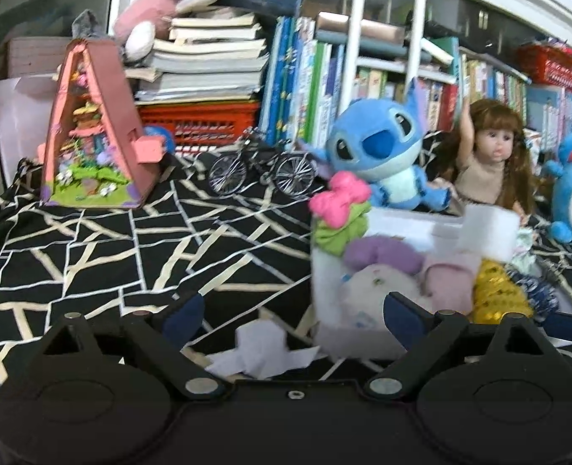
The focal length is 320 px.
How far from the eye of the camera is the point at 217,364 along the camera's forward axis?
200mm

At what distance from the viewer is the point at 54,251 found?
0.292 metres

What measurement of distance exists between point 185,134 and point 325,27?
1.035 ft

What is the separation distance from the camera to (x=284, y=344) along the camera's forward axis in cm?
20.2

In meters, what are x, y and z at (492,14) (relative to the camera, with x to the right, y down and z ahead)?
(0.578, -0.608, 0.572)

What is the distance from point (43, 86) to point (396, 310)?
64.1cm

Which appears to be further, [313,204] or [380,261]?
[313,204]

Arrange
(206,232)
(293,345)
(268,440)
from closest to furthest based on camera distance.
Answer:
(268,440)
(293,345)
(206,232)

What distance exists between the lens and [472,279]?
255mm

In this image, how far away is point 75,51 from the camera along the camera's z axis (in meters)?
0.295

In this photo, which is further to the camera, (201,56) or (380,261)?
(201,56)

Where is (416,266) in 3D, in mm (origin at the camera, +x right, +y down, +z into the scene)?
(123, 33, 279)

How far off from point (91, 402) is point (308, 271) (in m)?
0.282

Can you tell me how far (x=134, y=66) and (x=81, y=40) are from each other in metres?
0.132

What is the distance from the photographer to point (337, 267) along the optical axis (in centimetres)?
32.7

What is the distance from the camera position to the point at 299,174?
0.518 m

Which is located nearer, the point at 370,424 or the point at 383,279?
the point at 370,424

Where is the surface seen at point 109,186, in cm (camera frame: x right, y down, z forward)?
(-25.9, -6.4, 40.4)

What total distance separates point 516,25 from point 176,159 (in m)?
0.960

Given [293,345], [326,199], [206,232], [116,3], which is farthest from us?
[116,3]

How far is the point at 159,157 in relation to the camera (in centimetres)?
42.7

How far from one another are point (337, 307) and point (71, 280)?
257mm

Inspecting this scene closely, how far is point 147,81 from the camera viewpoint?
1.474ft
